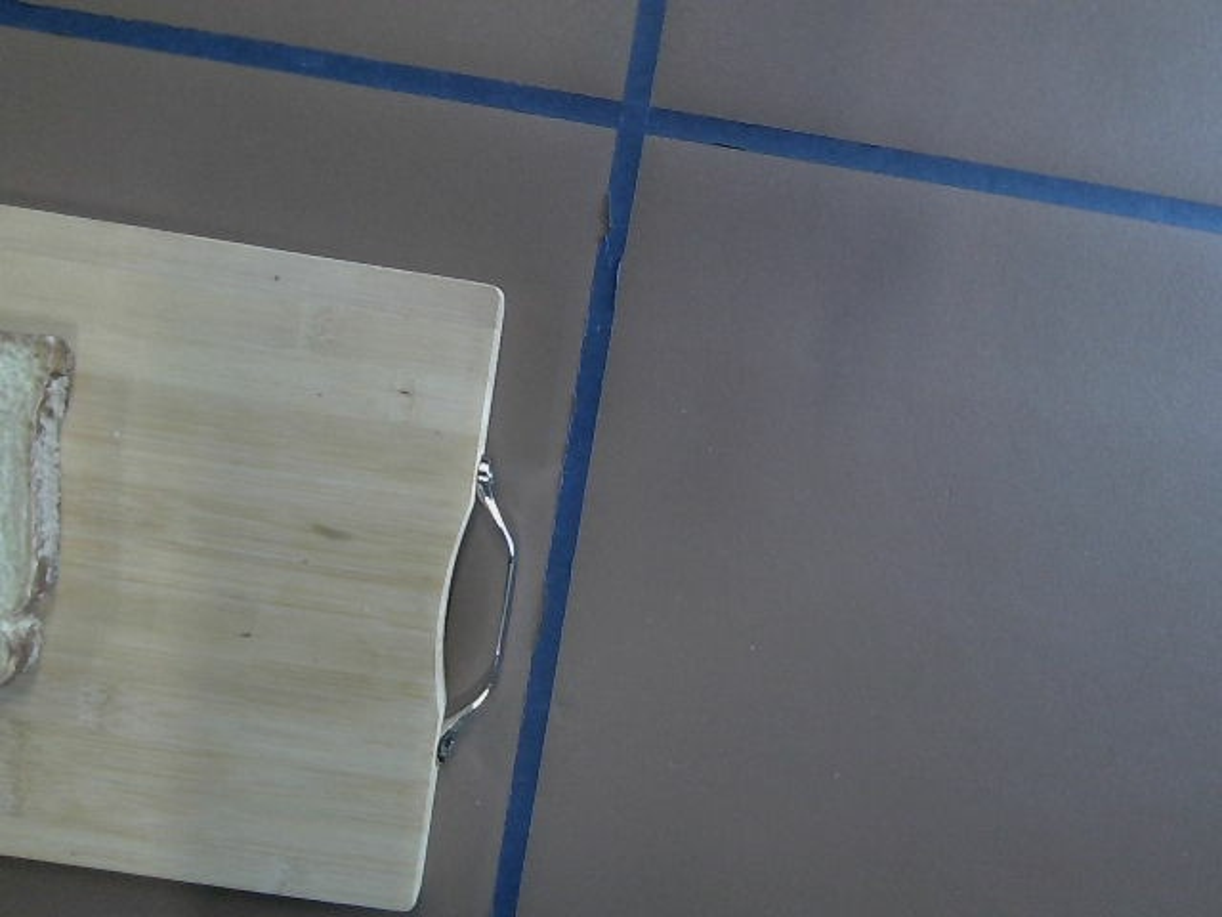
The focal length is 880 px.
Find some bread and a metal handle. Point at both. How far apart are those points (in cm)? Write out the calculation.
Bread: at (35, 362), depth ≈ 32.0 cm
Metal handle: at (485, 482), depth ≈ 33.6 cm
Offset in the image plane ≈ 16.7 cm
Depth offset = 33.6 - 32.0 = 1.6 cm
Distance = √(offset in the image plane² + depth offset²) = √(16.7² + 1.6²) = 16.8 cm
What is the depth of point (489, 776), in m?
0.35
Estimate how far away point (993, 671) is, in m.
0.35
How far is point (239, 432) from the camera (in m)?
0.33
